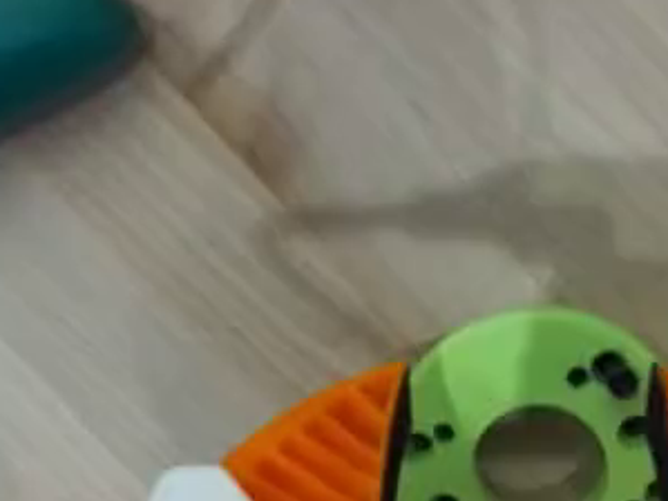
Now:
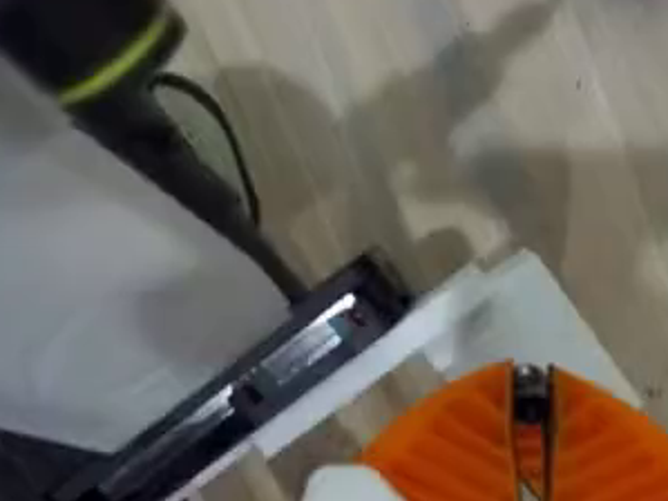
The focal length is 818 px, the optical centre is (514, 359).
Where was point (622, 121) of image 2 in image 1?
[30, 356]
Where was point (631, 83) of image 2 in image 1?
[18, 301]
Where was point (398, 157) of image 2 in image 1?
out of view
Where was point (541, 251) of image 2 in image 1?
out of view
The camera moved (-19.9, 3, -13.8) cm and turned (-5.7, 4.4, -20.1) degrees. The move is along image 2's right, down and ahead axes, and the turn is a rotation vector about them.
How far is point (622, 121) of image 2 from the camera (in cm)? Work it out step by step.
In image 1: (30, 356)
Lens distortion: small
Without the rotation = (30, 356) rotated by (5.7, -4.4, 20.1) degrees = (-19, 85)
Shift in x = -19 − 622 = -641 px
Pixels from centre = -19 − 514 = -533 px
Depth = (focal length × move right − pixels from centre × move ahead) / shift = (818 × (-19.9) − (-533) × (-13.8)) / (-641) = (-16278.2 − 7355.4) / (-641) = -23633.6 / (-641) = 36.9 cm
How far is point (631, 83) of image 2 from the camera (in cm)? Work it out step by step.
In image 1: (18, 301)
Lens distortion: small
Without the rotation = (18, 301) rotated by (5.7, -4.4, 20.1) degrees = (-14, 23)
Shift in x = -14 − 631 = -645 px
Pixels from centre = -14 − 514 = -528 px
Depth = (focal length × move right − pixels from centre × move ahead) / shift = (818 × (-19.9) − (-528) × (-13.8)) / (-645) = (-16278.2 − 7286.4) / (-645) = -23564.6 / (-645) = 36.5 cm
